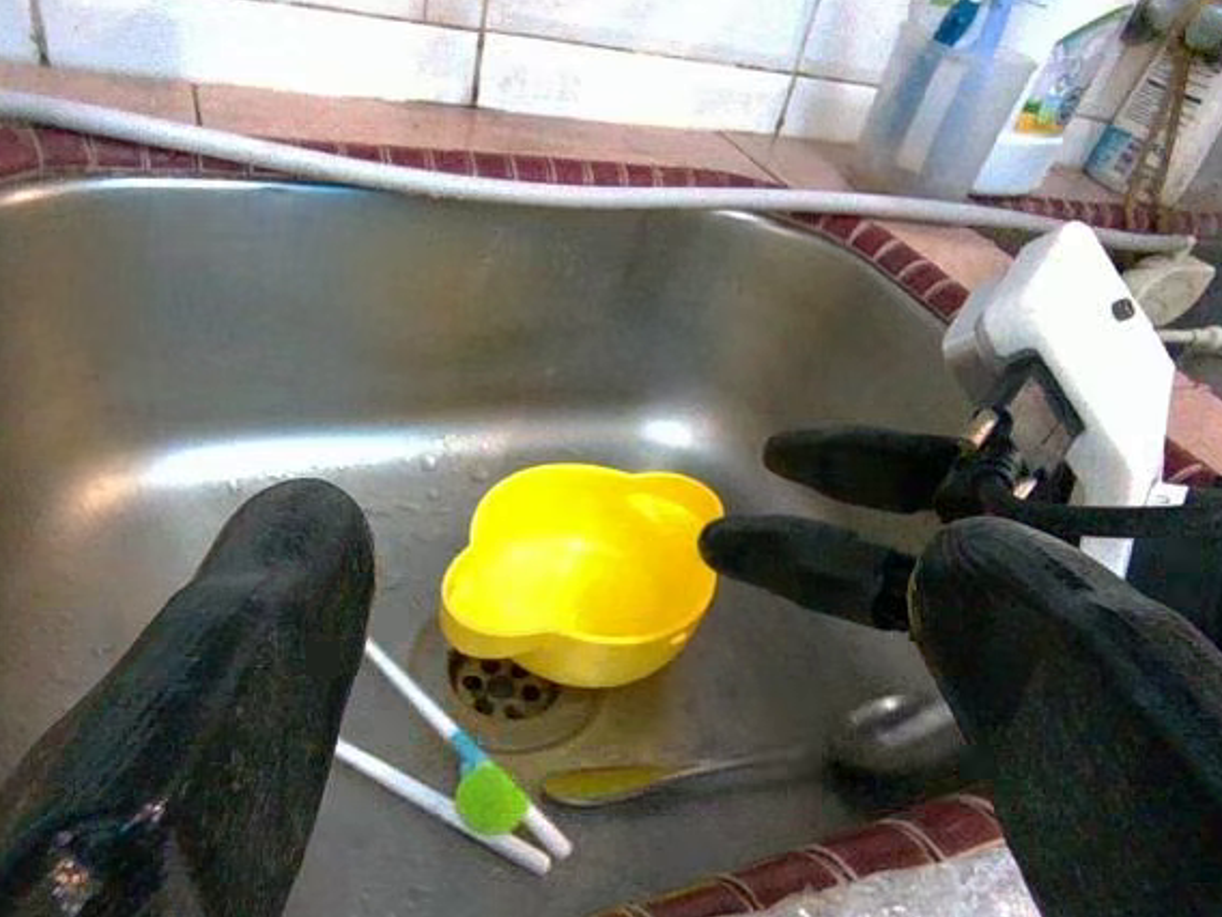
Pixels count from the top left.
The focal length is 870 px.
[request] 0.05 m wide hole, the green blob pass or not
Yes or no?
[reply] yes
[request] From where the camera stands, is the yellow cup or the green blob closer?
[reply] green blob
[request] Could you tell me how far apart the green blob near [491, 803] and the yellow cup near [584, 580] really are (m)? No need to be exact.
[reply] 0.10
